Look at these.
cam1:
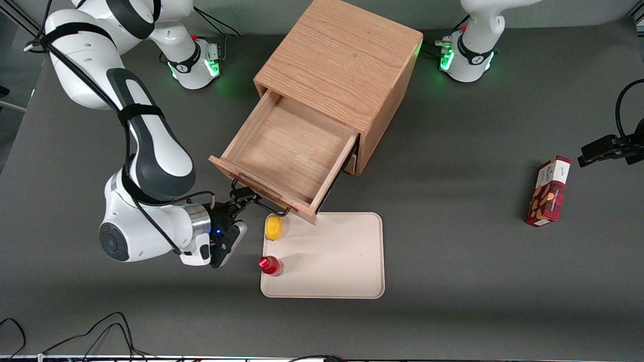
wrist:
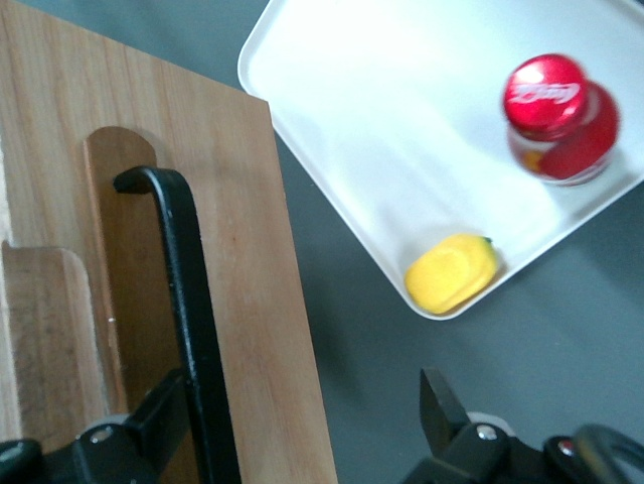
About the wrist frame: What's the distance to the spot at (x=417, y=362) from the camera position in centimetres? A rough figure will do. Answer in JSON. {"answer_cm": 37}
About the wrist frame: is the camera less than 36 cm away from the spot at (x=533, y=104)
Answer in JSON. {"answer": true}
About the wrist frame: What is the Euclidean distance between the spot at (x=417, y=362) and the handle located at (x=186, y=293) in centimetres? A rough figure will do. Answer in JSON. {"answer_cm": 29}
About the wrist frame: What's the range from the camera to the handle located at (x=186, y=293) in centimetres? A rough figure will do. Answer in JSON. {"answer_cm": 13}
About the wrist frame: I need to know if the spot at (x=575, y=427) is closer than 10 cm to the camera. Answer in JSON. {"answer": false}
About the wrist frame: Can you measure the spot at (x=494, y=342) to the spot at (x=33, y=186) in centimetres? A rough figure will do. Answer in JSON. {"answer_cm": 33}
